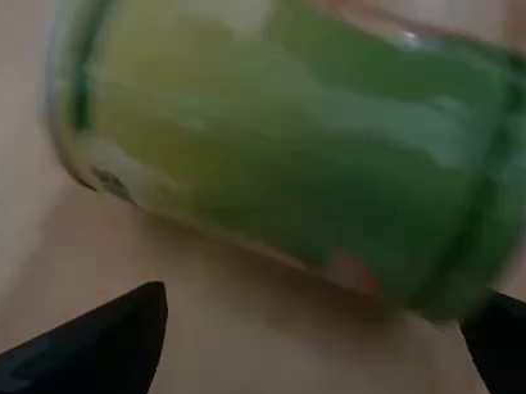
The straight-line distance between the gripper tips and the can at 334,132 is 4.7 centimeters.
